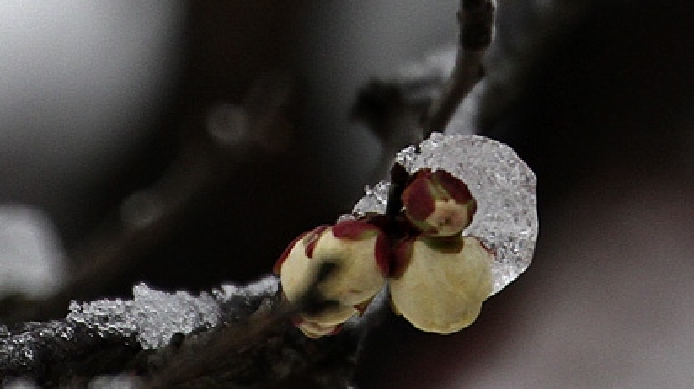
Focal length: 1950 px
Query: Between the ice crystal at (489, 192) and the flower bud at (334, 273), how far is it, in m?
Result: 0.02
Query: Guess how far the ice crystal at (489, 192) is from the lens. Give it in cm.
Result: 16
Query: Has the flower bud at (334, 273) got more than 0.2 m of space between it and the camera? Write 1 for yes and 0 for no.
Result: 0
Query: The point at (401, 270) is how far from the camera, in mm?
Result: 151
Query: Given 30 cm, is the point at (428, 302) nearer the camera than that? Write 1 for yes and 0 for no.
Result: 1
